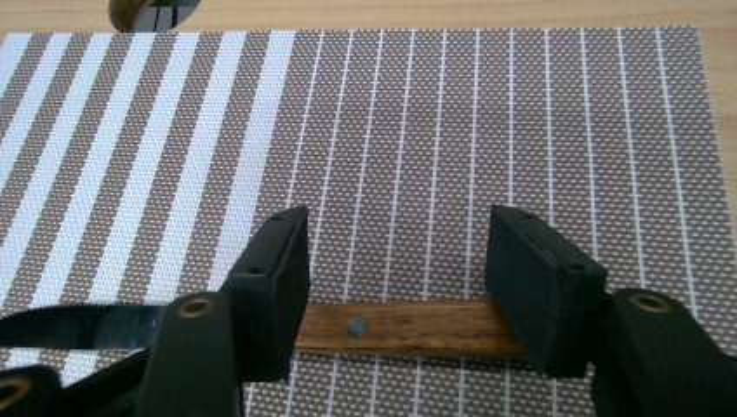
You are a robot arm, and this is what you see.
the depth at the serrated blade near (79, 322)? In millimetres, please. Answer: 130 millimetres
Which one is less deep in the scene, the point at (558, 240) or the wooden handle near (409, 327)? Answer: The point at (558, 240)
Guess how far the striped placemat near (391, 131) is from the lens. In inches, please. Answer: 5.5 inches
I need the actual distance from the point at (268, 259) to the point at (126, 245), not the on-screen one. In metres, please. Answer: 0.098 metres
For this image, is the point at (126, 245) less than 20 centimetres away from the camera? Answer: Yes
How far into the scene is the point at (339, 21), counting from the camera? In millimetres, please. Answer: 161 millimetres
